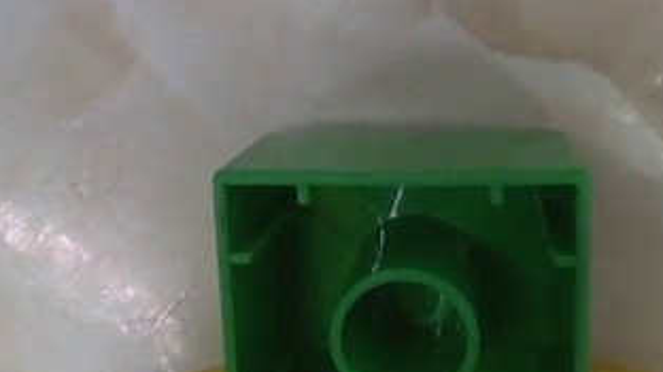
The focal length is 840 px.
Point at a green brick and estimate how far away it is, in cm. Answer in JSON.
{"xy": [409, 266], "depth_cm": 7.4}
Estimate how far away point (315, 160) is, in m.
0.08
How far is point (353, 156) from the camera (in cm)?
7.8
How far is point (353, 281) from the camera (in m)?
0.07
